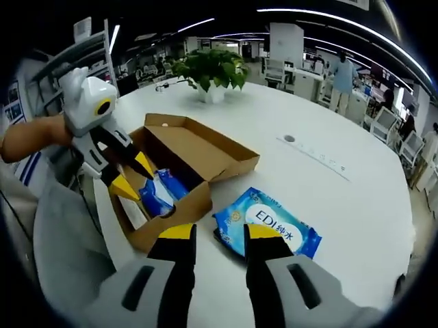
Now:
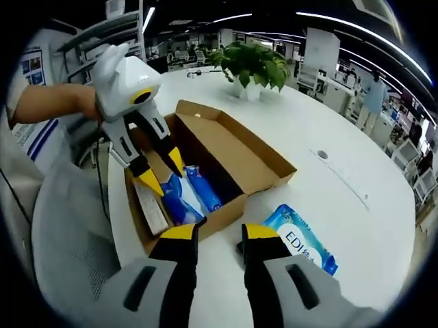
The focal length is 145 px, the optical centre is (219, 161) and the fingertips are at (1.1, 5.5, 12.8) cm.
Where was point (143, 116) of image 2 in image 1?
[106, 130]
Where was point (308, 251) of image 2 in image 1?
[283, 226]
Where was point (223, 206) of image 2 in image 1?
[188, 194]
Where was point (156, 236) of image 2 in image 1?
[138, 230]
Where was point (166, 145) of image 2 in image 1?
[132, 153]
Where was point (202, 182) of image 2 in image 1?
[174, 181]
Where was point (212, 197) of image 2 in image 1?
[183, 192]
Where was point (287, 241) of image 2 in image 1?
[257, 219]
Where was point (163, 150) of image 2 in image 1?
[131, 157]
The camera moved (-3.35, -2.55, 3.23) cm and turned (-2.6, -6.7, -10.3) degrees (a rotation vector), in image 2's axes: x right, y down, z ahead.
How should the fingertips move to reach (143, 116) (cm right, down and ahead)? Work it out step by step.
In image 1: (106, 130)
Lens distortion: too large to triangulate
Depth ≈ 17.4 cm
Right of the camera ≈ -10.6 cm
Down from the camera ≈ -6.3 cm
Offset = (right, down, depth) - fingertips = (-10.6, -6.3, 17.4) - (1.1, 5.5, 12.8) = (-11.7, -11.8, 4.6) cm
Between the fingers? no
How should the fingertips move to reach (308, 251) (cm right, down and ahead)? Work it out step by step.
In image 1: (283, 226)
Lens distortion: too large to triangulate
Depth ≈ 16.4 cm
Right of the camera ≈ 14.1 cm
Down from the camera ≈ 14.3 cm
Offset = (right, down, depth) - fingertips = (14.1, 14.3, 16.4) - (1.1, 5.5, 12.8) = (13.0, 8.8, 3.6) cm
Between the fingers? no
